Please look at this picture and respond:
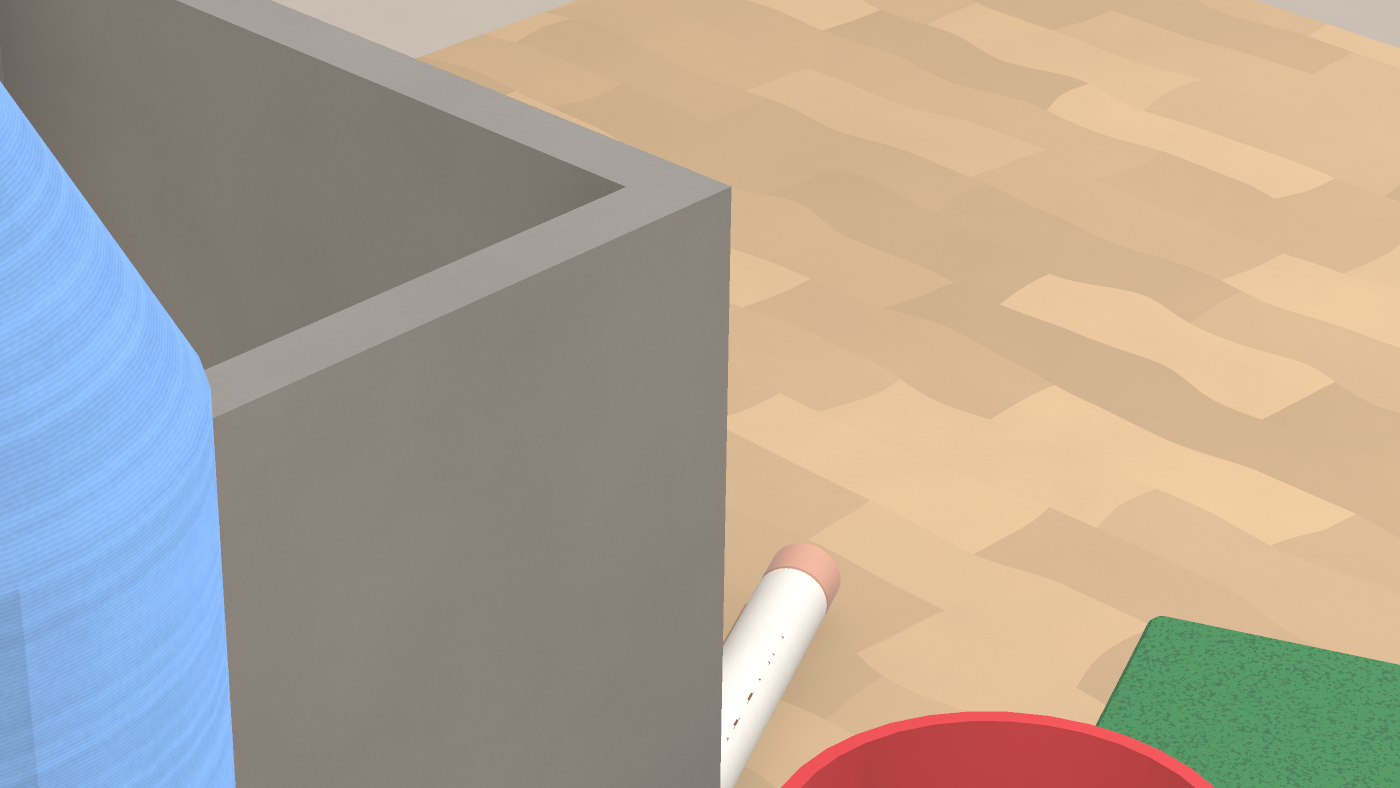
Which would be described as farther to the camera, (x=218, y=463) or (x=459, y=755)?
(x=459, y=755)

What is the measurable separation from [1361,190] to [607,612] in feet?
1.475

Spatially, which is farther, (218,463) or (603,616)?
(603,616)

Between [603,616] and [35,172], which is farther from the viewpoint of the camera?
[603,616]

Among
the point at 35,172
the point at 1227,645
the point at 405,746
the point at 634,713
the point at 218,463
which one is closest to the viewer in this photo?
the point at 35,172

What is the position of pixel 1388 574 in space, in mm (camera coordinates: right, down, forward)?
(159, 42, 798)

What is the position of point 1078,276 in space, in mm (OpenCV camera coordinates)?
(102, -32, 932)

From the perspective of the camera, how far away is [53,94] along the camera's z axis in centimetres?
68.8

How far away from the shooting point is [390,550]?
0.545 metres

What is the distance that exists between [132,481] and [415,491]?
187 millimetres

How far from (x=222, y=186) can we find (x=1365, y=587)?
0.291 m

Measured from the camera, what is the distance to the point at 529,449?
1.846ft

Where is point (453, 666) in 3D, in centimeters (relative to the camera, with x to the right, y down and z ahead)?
(-4.0, 4.5, 56.7)

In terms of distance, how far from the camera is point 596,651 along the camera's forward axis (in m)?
0.595

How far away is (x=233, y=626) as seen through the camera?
1.720 ft

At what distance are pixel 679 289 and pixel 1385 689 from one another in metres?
0.207

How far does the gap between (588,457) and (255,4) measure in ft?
0.419

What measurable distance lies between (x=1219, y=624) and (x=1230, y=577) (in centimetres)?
2.1

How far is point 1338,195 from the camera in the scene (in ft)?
3.213

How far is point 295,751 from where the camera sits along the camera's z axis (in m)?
0.545

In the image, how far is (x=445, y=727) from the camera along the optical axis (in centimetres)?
57.1

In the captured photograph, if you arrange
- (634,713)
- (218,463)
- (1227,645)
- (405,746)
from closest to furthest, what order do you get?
1. (218,463)
2. (405,746)
3. (634,713)
4. (1227,645)

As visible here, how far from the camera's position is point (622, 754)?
0.610 metres
